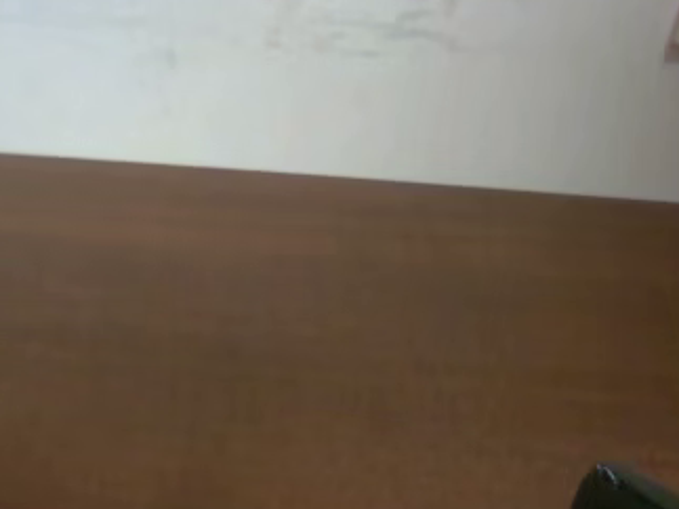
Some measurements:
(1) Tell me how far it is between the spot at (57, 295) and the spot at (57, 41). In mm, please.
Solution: 253 mm
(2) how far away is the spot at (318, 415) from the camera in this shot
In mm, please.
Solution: 356 mm
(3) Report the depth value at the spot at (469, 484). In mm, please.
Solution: 331 mm
